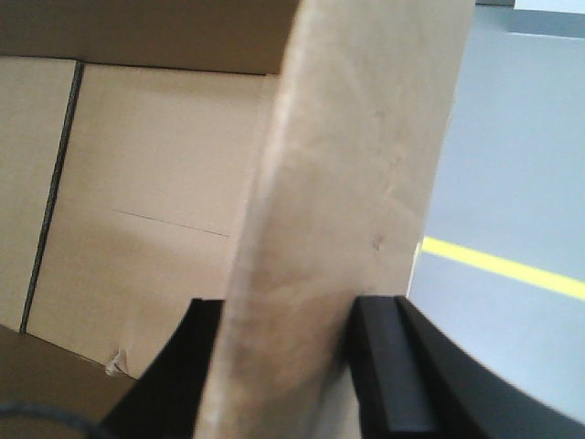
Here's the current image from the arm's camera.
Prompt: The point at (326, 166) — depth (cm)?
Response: 9

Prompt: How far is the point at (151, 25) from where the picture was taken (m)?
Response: 0.32

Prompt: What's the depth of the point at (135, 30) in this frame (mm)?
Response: 334

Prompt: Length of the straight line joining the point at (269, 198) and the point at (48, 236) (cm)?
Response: 42

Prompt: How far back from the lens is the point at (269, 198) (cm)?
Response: 7

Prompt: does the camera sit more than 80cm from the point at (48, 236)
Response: No.

